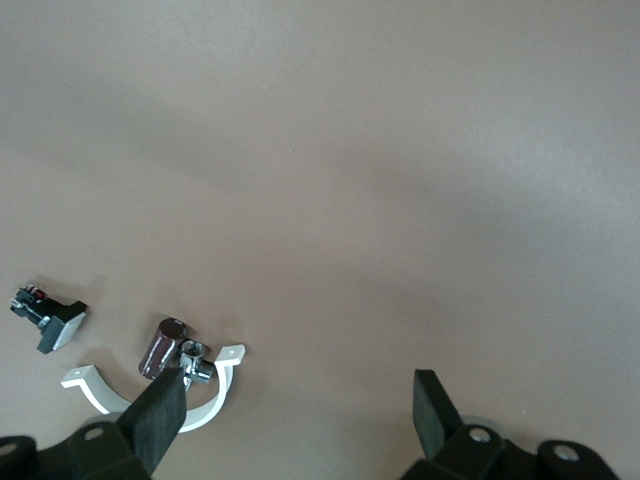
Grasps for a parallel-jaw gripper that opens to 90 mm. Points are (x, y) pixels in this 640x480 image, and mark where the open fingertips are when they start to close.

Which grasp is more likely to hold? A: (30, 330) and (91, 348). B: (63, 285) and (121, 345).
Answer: A

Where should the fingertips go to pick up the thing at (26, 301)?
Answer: [[14, 283], [74, 345]]

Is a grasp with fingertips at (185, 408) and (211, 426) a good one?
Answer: No

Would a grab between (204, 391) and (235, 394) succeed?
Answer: Yes

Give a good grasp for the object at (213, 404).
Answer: [[212, 381], [237, 390]]

